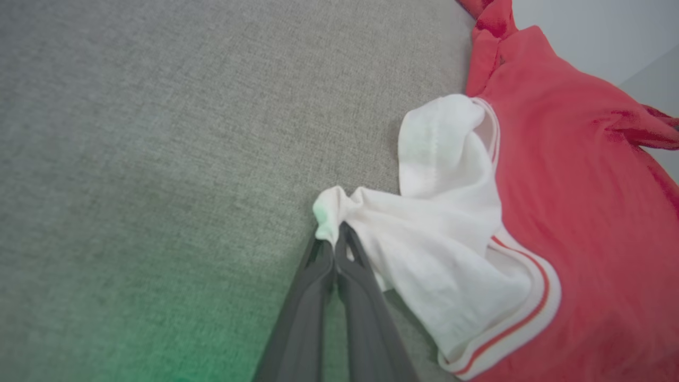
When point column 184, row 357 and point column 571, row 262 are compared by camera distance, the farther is point column 571, row 262.
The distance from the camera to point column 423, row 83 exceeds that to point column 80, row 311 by 9.2 cm.
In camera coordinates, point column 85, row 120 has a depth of 9.4 cm.
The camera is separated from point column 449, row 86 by 18.0 cm.
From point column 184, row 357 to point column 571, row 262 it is 19.8 cm.
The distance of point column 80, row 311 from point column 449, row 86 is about 21.8 cm.
